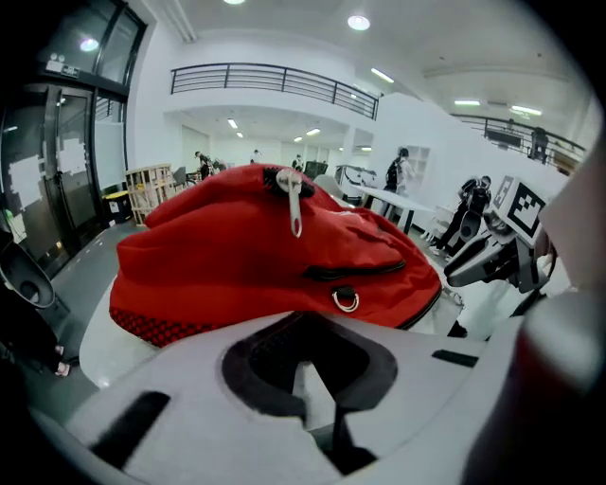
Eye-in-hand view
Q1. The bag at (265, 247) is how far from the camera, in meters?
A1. 0.086

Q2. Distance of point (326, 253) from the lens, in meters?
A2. 0.118

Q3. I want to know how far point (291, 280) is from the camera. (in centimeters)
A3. 10.8

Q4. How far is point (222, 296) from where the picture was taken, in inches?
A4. 3.4

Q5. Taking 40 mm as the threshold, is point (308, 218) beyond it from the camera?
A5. Yes.

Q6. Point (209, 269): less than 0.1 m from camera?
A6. Yes.

